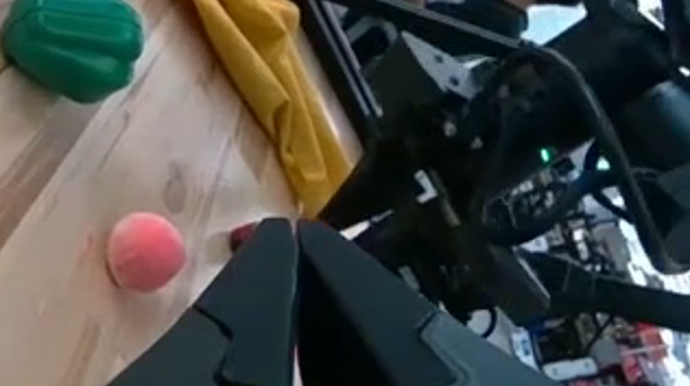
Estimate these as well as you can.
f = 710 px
If you were aiming the camera, would you swing it left or right to put the red ball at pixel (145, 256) dead centre?
Answer:
left
Would tapping the red ball from the right move it closer to the middle of the image?
Answer:
no
